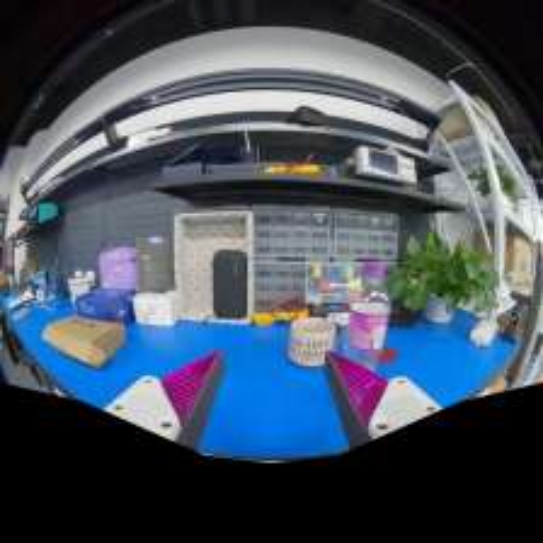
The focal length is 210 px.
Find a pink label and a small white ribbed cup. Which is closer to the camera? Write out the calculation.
Pink label: pixel (367, 323), depth ≈ 25.5 cm
Small white ribbed cup: pixel (311, 340), depth ≈ 39.0 cm
Compare the depths: 25.5 < 39.0
Closer: pink label
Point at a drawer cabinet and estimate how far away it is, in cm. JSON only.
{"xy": [292, 255], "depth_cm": 72.2}
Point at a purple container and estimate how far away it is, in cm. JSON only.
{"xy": [119, 270], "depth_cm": 63.1}
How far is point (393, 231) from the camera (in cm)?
71.2
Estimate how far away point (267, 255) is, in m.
0.72
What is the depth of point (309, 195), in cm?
81.3
